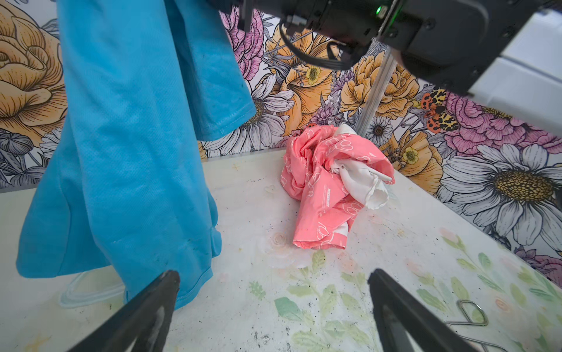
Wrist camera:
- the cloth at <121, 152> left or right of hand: left
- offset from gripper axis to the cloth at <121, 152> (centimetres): left by 12.5 and up by 2.6
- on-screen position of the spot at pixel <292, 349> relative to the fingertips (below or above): below
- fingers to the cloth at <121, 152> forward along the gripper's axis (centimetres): 9.3
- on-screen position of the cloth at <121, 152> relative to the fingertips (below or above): above
